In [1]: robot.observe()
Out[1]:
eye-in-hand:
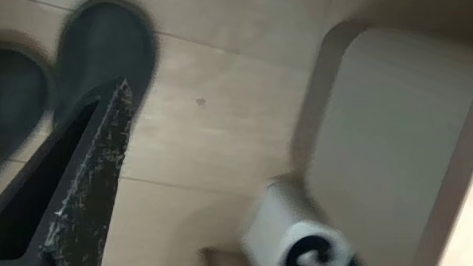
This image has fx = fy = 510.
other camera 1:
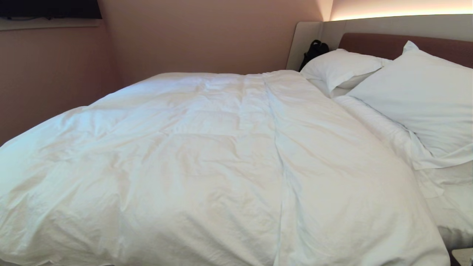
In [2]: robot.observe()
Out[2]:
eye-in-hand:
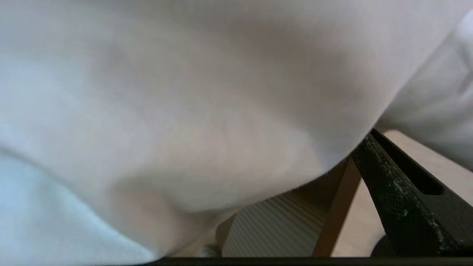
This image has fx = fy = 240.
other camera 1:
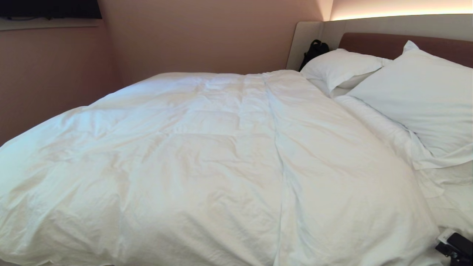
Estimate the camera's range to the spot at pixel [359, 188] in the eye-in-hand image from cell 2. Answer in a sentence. Along the camera's viewing axis, the spot at pixel [359, 188] in the eye-in-hand image from cell 2 is 7.1 inches out.
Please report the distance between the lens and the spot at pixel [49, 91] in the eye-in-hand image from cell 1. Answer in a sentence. The z-distance from the camera to the spot at pixel [49, 91] in the eye-in-hand image from cell 1 is 26.1 inches.
